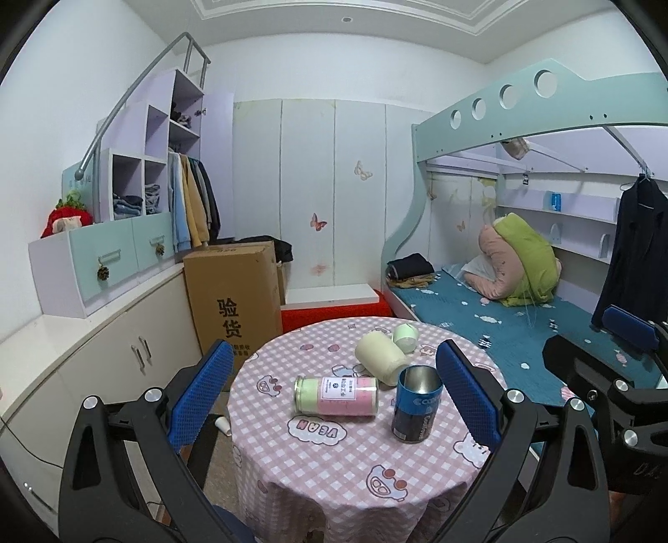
Question: Which of these is closer to the viewer: the blue tin cup located at (416, 404) or the pink-and-green can located at (336, 396)?
A. the pink-and-green can
B. the blue tin cup
Answer: B. the blue tin cup

Question: Of the two, the small green cup located at (406, 336) and the cardboard box located at (234, 301), which is closest to the camera?
A. the cardboard box
B. the small green cup
Answer: B. the small green cup

Question: Check which of the teal mattress located at (522, 330) and the cream cup located at (381, 358) is farther from the camera.
A. the cream cup
B. the teal mattress
Answer: B. the teal mattress

Question: How much greater is the camera distance to the spot at (238, 237) than to the round table located at (334, 480)?
A. 768 mm
B. 1094 mm
C. 1560 mm
D. 2223 mm
Answer: C. 1560 mm

Question: Say the depth of the spot at (371, 252).
A. 3983 mm
B. 496 mm
C. 993 mm
D. 1988 mm
Answer: D. 1988 mm

Question: The spot at (210, 365) or the spot at (247, 253), which one's closer?
A. the spot at (247, 253)
B. the spot at (210, 365)
Answer: B. the spot at (210, 365)

Question: Not the pixel distance, the real one: how far is the teal mattress located at (522, 330) from the small green cup located at (406, 336)?
A. 1972 mm
B. 982 mm
Answer: B. 982 mm

Question: Tell which is farther away: the spot at (263, 227) or the spot at (471, 319).
A. the spot at (263, 227)
B. the spot at (471, 319)
Answer: A. the spot at (263, 227)

